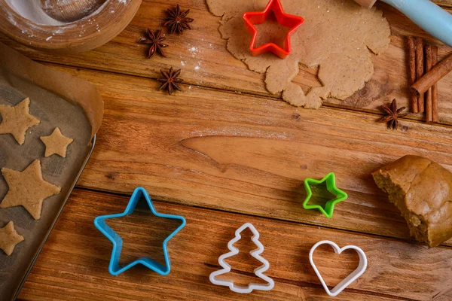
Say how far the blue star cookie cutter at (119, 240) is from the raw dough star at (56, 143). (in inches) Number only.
5

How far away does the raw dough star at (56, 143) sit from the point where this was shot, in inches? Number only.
23

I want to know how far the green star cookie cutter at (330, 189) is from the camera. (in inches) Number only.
23

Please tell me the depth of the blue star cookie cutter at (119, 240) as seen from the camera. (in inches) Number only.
23

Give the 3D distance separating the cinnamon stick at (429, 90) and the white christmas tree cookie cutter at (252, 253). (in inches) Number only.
10

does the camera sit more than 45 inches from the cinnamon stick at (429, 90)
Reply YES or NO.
NO

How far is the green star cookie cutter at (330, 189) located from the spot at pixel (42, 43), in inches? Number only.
12

